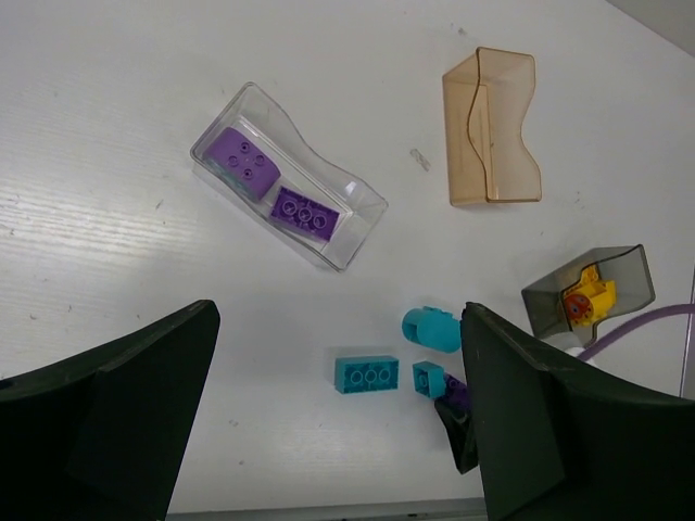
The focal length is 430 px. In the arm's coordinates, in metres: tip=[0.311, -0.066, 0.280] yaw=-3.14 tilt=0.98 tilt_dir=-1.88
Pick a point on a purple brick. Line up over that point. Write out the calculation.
Purple brick: at (235, 154)
Spot straight below the gripper: (219, 290)
Gap right in the image ≈ 0.004 m
Gap up in the image ≈ 0.116 m
Image right, in the arm's axes = (cos(yaw), sin(yaw)) = (cos(-3.14), sin(-3.14)) = (-1.000, -0.002)
Image up, in the arm's axes = (-sin(yaw), cos(yaw)) = (0.002, -1.000)
Move = gap right × image right + gap up × image up = 0.004 × (-1.000, -0.002) + 0.116 × (0.002, -1.000) = (-0.004, -0.116) m
Goal = tip + move = (0.311, -0.066) + (-0.004, -0.116) = (0.307, -0.182) m
Length of the move = √((-0.004)² + (-0.116)²) = 0.116 m
Lined up before the move (within 0.02 m)? 0.116 ≥ 0.02, so no
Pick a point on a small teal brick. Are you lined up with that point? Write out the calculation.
Small teal brick: at (358, 373)
Spot straight below the gripper: (219, 290)
Gap right in the image ≈ 0.135 m
Gap up in the image ≈ -0.085 m
Image right, in the arm's axes = (cos(yaw), sin(yaw)) = (cos(-3.14), sin(-3.14)) = (-1.000, -0.002)
Image up, in the arm's axes = (-sin(yaw), cos(yaw)) = (0.002, -1.000)
Move = gap right × image right + gap up × image up = 0.135 × (-1.000, -0.002) + (-0.085) × (0.002, -1.000) = (-0.135, 0.085) m
Goal = tip + move = (0.311, -0.066) + (-0.135, 0.085) = (0.176, 0.019) m
Length of the move = √((-0.135)² + 0.085²) = 0.160 m
Lined up (within 0.02 m)? 0.160 ≥ 0.02, so no
